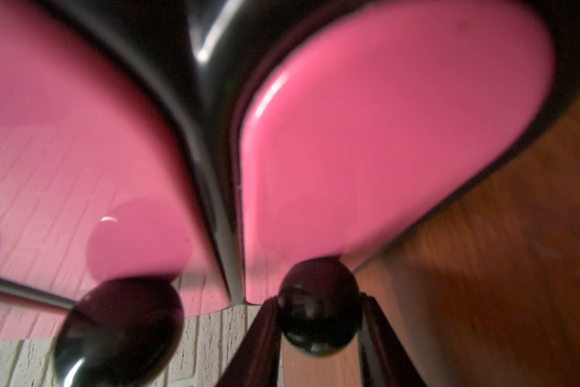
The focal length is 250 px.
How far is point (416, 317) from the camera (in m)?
0.09
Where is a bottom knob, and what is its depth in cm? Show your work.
Position in the image: (319, 310)
Edge pixels: (279, 311), (361, 304)
Size in the image = √((361 − 279)² + (311 − 304)²) = 82 px
Real size ≈ 2.7 cm
Distance from the camera = focal length × real size ÷ size in the image = 250 × 2.7 ÷ 82 = 8.2 cm
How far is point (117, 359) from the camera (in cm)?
6.3
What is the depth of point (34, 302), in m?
0.09
